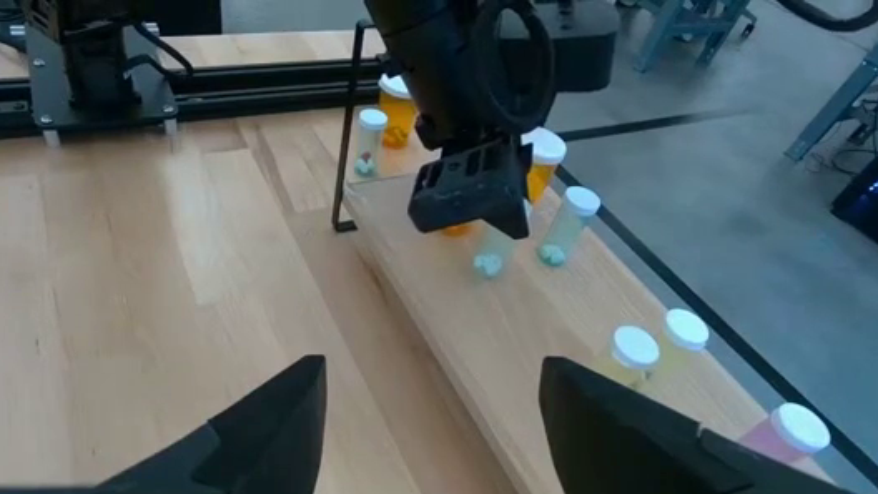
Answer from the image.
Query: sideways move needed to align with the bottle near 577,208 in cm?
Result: right: 13.2
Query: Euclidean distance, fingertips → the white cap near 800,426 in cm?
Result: 28.3
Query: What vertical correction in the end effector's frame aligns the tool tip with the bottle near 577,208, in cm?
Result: down: 2.6
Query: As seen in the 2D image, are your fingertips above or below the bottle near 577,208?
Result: below
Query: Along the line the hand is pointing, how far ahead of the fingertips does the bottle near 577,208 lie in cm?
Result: 29.1
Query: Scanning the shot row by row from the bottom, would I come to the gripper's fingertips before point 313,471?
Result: no
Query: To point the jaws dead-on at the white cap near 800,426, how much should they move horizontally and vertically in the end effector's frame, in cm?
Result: right: 21.4, down: 11.3
